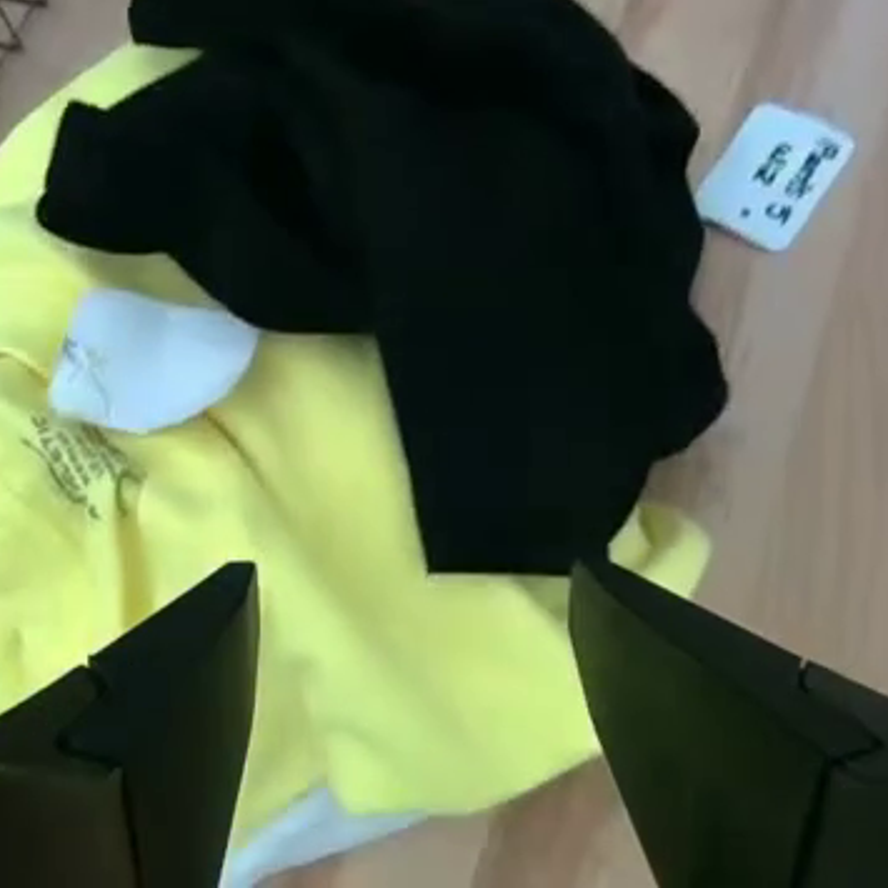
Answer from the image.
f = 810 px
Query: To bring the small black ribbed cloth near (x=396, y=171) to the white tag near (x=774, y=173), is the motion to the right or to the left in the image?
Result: Right
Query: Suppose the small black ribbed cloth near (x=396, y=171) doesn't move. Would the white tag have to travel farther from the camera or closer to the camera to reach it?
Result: Closer
